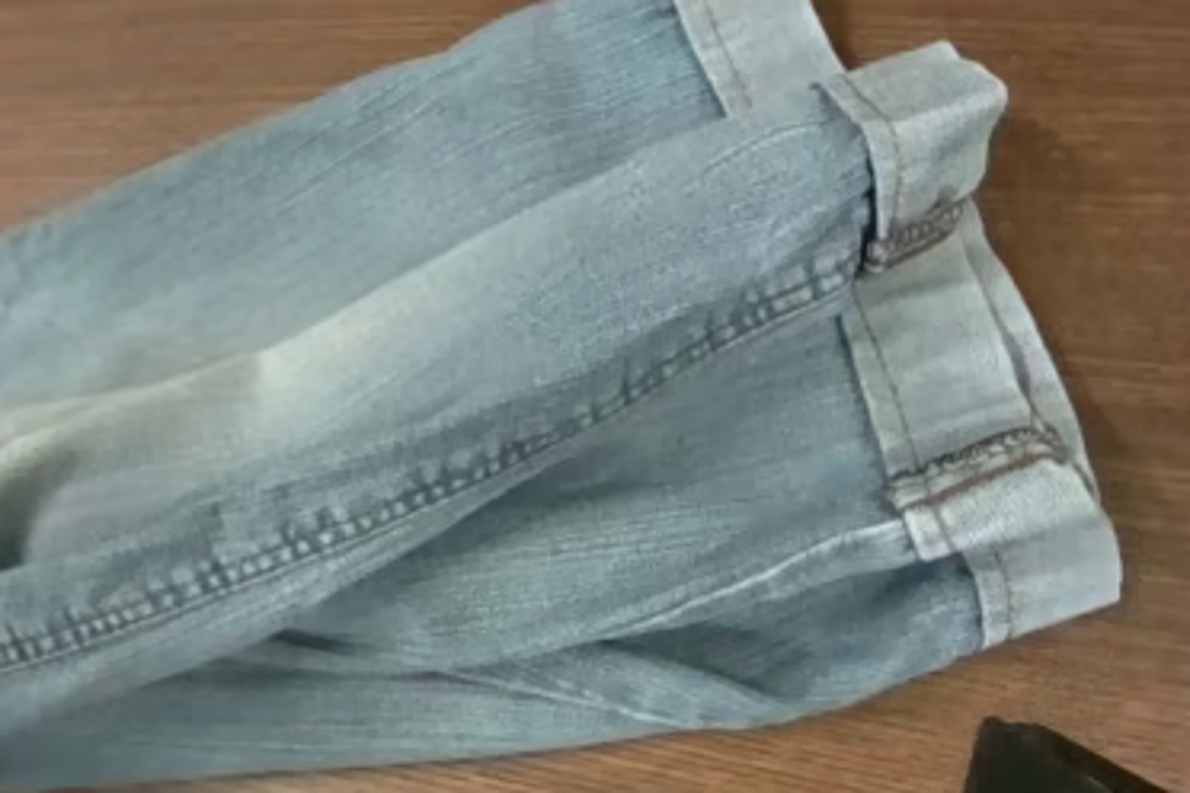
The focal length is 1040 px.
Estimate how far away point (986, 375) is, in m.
0.239
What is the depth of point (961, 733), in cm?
23.3
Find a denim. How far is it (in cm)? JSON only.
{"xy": [494, 426], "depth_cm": 25.1}
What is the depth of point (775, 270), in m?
0.245
